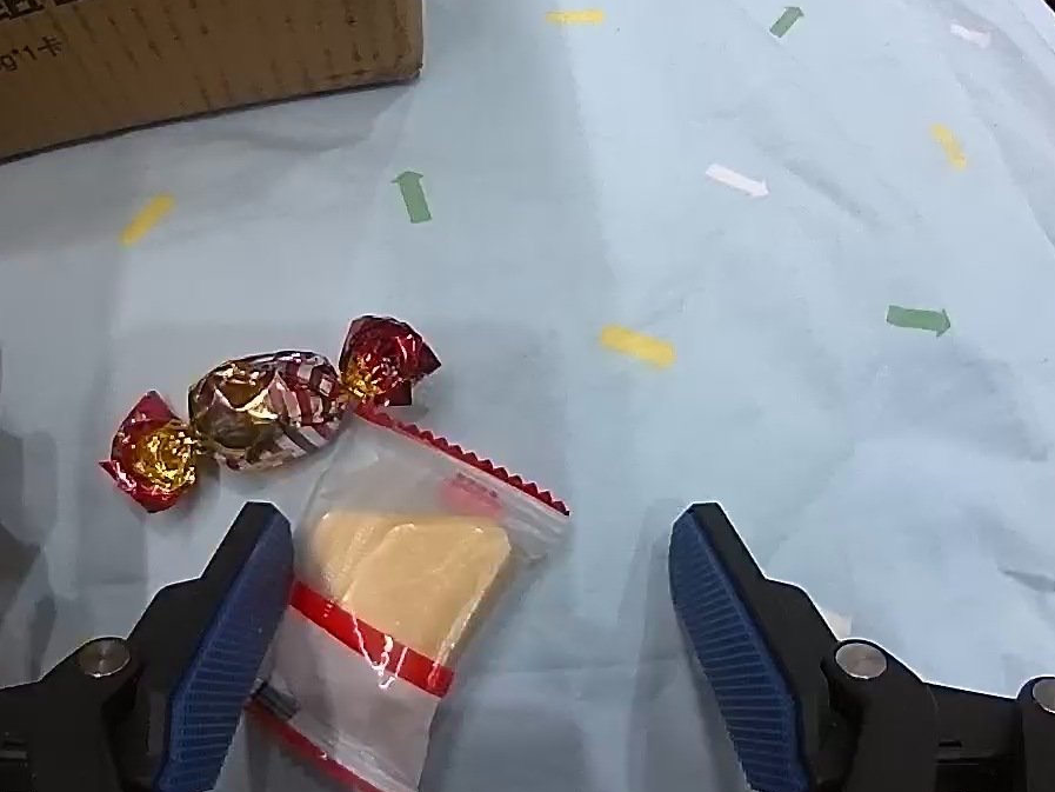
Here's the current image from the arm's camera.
Prompt: Going from the bottom of the image toward the top, which do you get to later: the twisted foil candy at [271, 408] or the yellow snack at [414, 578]?
Options: the yellow snack | the twisted foil candy
Response: the twisted foil candy

Prompt: If you scatter-plot the objects' pixel coordinates on matplotlib's default y-up axes without inverting them, which of the yellow snack or the twisted foil candy at [271, 408] is plotted lower?
Options: the twisted foil candy | the yellow snack
Response: the twisted foil candy

Prompt: Which way, left or right, should you tell someone standing in front of the camera and facing it to turn so the twisted foil candy at [271, 408] is straight ahead?
Options: right | left
Response: right

